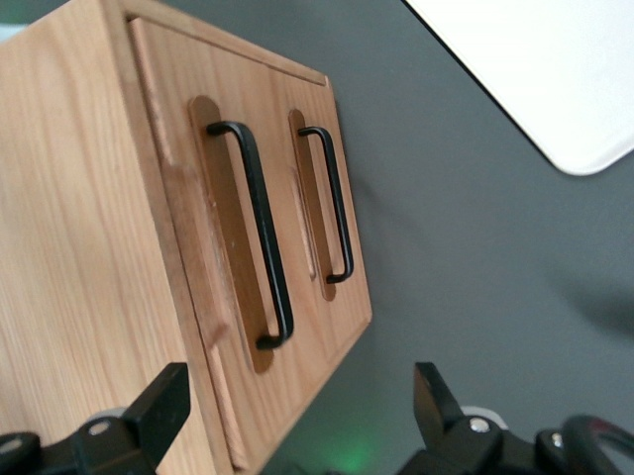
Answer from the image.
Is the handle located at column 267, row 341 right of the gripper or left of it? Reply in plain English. Horizontally, the handle located at column 267, row 341 is offset from the gripper to the left.
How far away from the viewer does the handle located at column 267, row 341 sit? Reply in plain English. Relative to the camera, the handle located at column 267, row 341 sits at a depth of 0.289m.
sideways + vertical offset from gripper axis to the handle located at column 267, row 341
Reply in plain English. Aligning the claw with the handle located at column 267, row 341 in the tool frame takes 0.032m to the left and 0.042m down.
